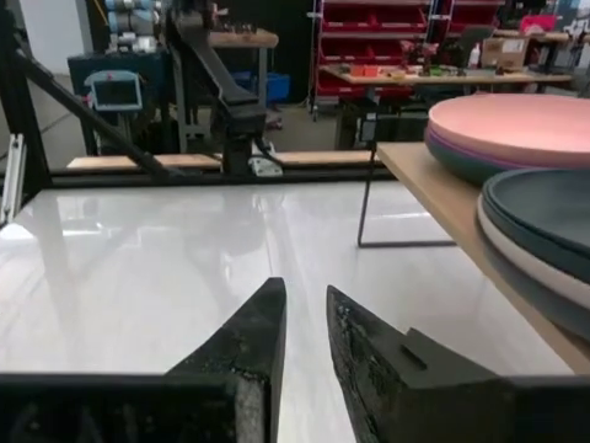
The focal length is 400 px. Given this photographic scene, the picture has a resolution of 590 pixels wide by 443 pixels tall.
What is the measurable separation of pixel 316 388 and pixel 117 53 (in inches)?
100.35

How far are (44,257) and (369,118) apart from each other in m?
2.611

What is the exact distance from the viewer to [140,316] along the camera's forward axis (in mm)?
413

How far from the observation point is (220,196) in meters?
0.685

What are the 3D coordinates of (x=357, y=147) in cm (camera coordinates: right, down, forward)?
(44.1, -53.9, 293.3)

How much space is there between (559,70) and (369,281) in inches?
148.26

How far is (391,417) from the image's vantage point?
6.4cm

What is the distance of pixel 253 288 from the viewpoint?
46.8cm

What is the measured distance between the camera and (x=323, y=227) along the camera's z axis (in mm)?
609

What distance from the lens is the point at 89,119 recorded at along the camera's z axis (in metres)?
0.639

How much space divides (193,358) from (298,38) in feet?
13.757

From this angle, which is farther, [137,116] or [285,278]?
[137,116]

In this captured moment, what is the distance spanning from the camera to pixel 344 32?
3576mm

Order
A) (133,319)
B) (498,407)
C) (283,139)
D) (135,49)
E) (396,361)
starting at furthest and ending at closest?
1. (283,139)
2. (135,49)
3. (133,319)
4. (396,361)
5. (498,407)

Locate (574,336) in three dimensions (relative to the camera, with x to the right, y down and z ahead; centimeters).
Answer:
(13.4, 5.5, 20.2)

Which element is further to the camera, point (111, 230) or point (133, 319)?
point (111, 230)

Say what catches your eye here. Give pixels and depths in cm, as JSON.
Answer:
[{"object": "beige plate", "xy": [562, 276], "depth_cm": 18.5}]

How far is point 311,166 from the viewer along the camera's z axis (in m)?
0.795
